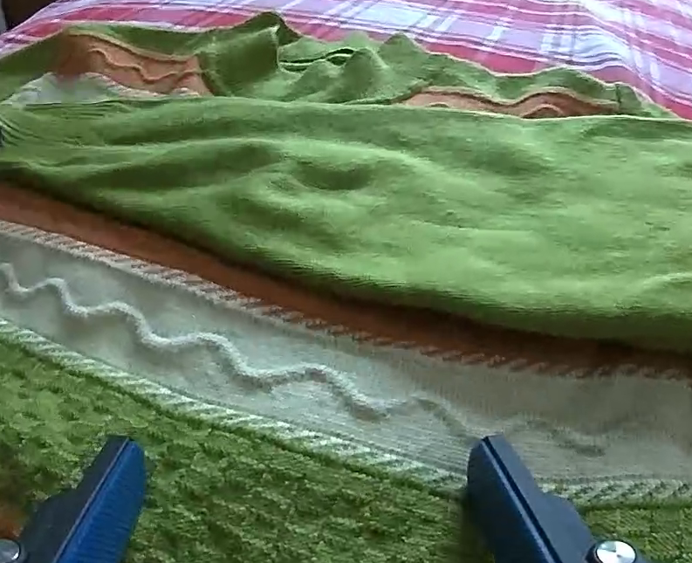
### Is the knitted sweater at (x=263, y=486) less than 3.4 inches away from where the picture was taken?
No

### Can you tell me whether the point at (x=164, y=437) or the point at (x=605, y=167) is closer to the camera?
point at (x=164, y=437)

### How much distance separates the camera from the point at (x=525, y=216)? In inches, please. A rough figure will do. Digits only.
7

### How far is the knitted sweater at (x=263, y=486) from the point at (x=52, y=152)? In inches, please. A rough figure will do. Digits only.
7

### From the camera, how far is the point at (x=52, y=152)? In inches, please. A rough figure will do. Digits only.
8

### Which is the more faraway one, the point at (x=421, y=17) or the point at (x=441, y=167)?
point at (x=421, y=17)

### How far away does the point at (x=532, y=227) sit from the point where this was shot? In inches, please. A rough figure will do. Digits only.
7

